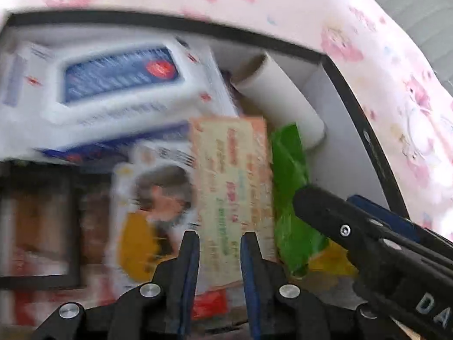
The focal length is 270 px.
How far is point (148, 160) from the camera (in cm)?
14.9
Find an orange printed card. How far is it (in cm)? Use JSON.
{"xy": [231, 184], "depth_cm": 16.8}
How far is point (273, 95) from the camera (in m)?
0.22
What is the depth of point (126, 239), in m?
0.14
